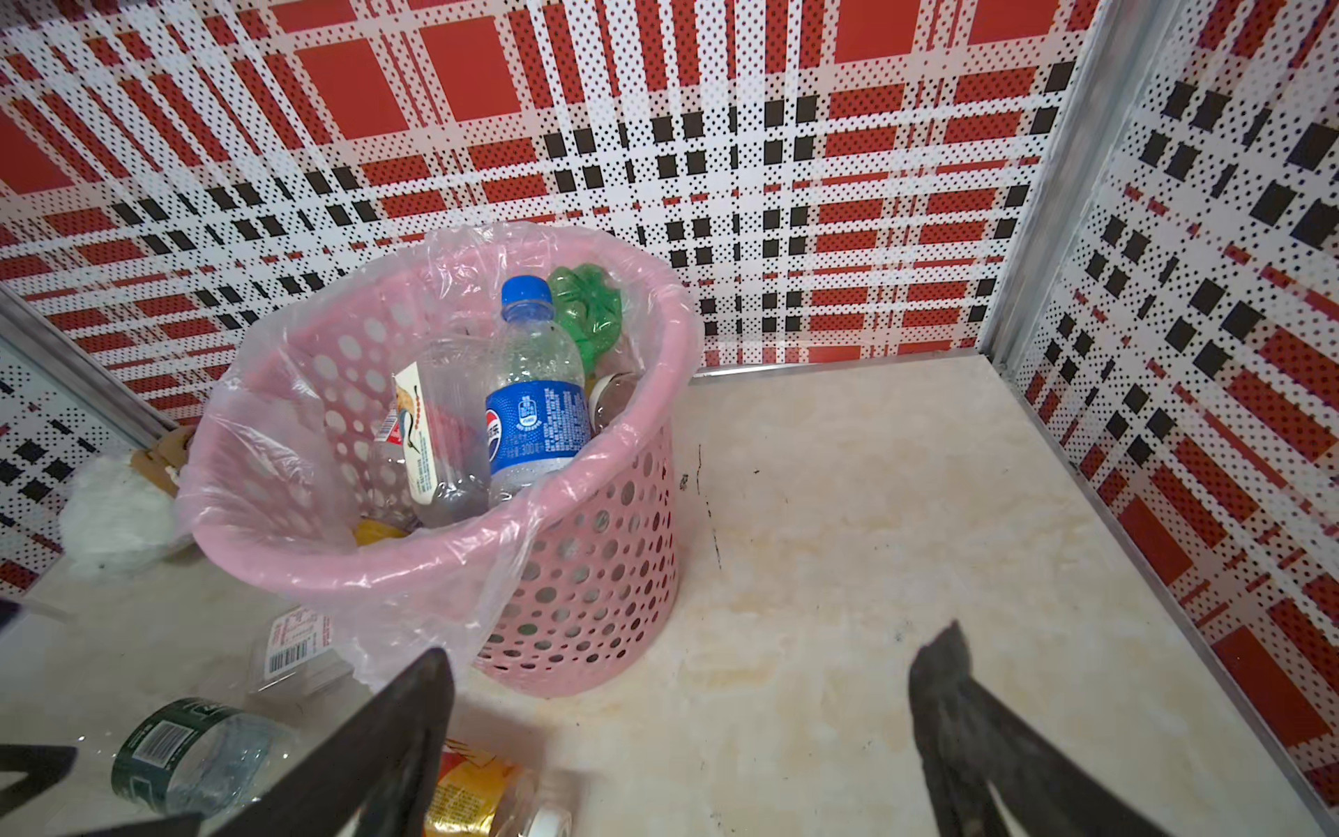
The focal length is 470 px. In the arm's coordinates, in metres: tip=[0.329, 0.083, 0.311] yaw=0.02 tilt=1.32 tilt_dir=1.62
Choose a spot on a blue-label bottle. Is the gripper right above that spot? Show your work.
Blue-label bottle: pixel (537, 413)
Going straight down, the gripper lands: below the picture
Error right in the picture ≈ -0.082 m
Error up in the picture ≈ 0.151 m
Picture right, in the arm's axes = (cos(yaw), sin(yaw)) = (cos(0.02), sin(0.02)) = (1.000, 0.020)
Picture up, in the arm's axes = (-sin(yaw), cos(yaw)) = (-0.020, 1.000)
Move = error right × picture right + error up × picture up = -0.082 × (1.000, 0.020) + 0.151 × (-0.020, 1.000) = (-0.085, 0.149) m
New position = tip + move = (0.329, 0.083) + (-0.085, 0.149) = (0.244, 0.232) m
Length of the move = √((-0.085)² + 0.149²) = 0.172 m
Lined up (within 0.02 m)? 0.172 ≥ 0.02, so no
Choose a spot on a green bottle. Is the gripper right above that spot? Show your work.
Green bottle: pixel (586, 304)
Going straight down, the gripper lands: below the picture
Error right in the picture ≈ -0.065 m
Error up in the picture ≈ 0.240 m
Picture right, in the arm's axes = (cos(yaw), sin(yaw)) = (cos(0.02), sin(0.02)) = (1.000, 0.020)
Picture up, in the arm's axes = (-sin(yaw), cos(yaw)) = (-0.020, 1.000)
Move = error right × picture right + error up × picture up = -0.065 × (1.000, 0.020) + 0.240 × (-0.020, 1.000) = (-0.070, 0.239) m
New position = tip + move = (0.329, 0.083) + (-0.070, 0.239) = (0.259, 0.322) m
Length of the move = √((-0.070)² + 0.239²) = 0.249 m
Lined up (within 0.02 m)? 0.249 ≥ 0.02, so no
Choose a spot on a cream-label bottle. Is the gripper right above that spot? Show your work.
Cream-label bottle: pixel (425, 435)
Going straight down, the gripper lands: below the picture
Error right in the picture ≈ -0.153 m
Error up in the picture ≈ 0.155 m
Picture right, in the arm's axes = (cos(yaw), sin(yaw)) = (cos(0.02), sin(0.02)) = (1.000, 0.020)
Picture up, in the arm's axes = (-sin(yaw), cos(yaw)) = (-0.020, 1.000)
Move = error right × picture right + error up × picture up = -0.153 × (1.000, 0.020) + 0.155 × (-0.020, 1.000) = (-0.156, 0.152) m
New position = tip + move = (0.329, 0.083) + (-0.156, 0.152) = (0.173, 0.235) m
Length of the move = √((-0.156)² + 0.152²) = 0.218 m
Lined up (within 0.02 m)? 0.218 ≥ 0.02, so no
